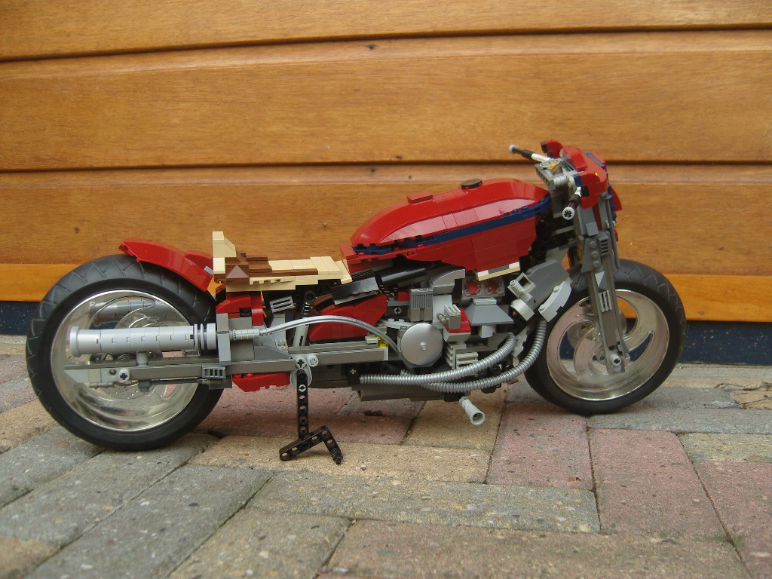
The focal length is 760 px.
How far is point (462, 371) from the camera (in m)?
0.556
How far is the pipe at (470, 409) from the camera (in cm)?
55.6
